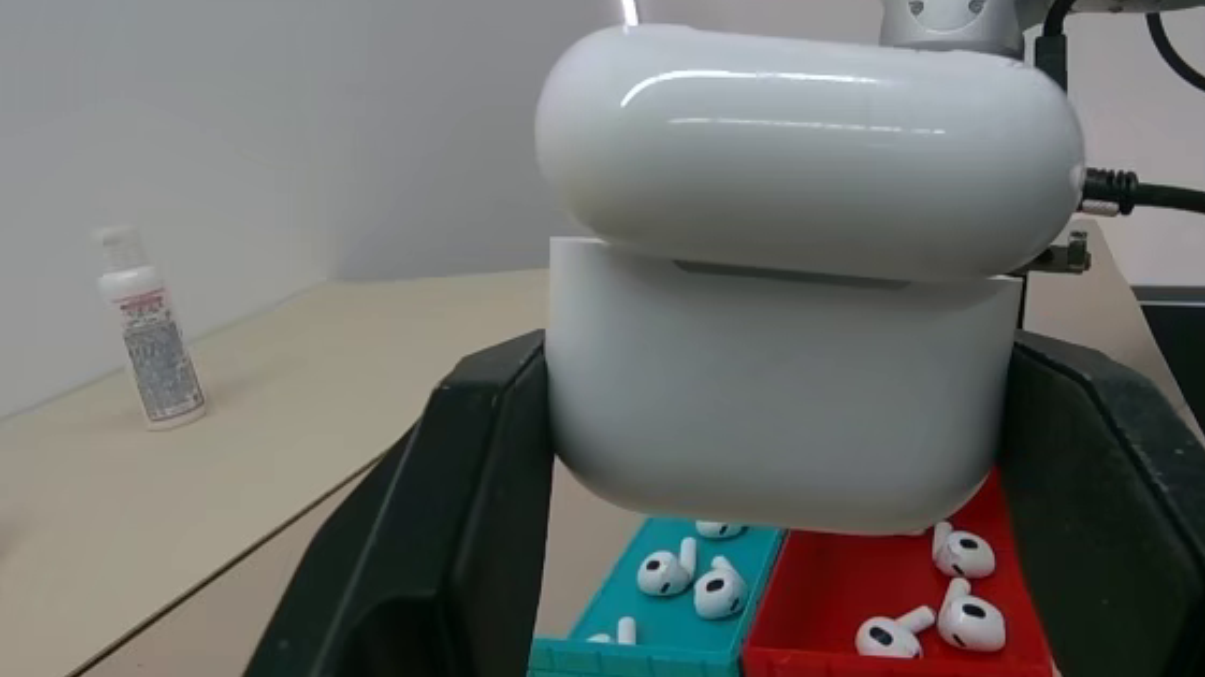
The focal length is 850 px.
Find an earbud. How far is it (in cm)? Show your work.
Pixel: (961, 553)
Opposite edges: (933, 542), (993, 570)
Size in the image = sqrt((993 - 933)^2 + (570 - 542)^2) = 66 px
True size: about 2.0 cm
Depth = focal length * true size / size in the image = 850 * 2.0 / 66 = 25.8 cm
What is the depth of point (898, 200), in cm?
7.2
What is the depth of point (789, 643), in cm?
23.6
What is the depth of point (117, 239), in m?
0.527
